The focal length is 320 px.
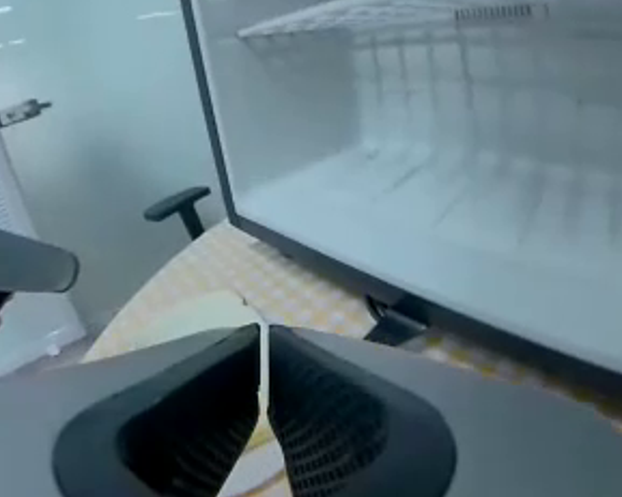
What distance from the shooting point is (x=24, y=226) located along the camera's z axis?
0.98m

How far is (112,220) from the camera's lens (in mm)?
1252

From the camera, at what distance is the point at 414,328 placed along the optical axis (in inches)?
8.76

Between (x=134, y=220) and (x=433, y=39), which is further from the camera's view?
(x=134, y=220)

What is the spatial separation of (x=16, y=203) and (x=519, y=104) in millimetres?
1455

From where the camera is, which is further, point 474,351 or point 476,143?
point 476,143

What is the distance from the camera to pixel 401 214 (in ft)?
0.91

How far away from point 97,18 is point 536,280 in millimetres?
1501

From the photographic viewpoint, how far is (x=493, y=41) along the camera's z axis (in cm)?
25.5

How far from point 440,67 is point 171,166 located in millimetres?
1328

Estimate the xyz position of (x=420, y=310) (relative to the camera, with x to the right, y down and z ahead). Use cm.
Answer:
(7.2, 4.2, 21.6)

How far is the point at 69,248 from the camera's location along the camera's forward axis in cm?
115.3

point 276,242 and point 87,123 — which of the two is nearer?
point 276,242

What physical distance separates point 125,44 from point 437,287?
4.703 feet

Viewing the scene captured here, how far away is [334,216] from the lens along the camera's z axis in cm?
29.0

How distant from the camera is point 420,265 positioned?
0.22m

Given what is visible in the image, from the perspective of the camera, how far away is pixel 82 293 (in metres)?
1.25

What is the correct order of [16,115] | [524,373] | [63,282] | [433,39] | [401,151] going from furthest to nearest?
[16,115]
[401,151]
[433,39]
[524,373]
[63,282]

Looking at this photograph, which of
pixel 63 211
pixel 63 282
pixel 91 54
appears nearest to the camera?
pixel 63 282

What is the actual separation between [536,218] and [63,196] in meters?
1.43

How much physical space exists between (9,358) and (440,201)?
1.73 metres

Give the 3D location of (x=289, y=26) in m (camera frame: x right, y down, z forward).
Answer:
(-0.015, -0.191, 0.240)

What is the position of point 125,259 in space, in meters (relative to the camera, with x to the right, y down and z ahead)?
(-0.830, 0.076, 1.351)
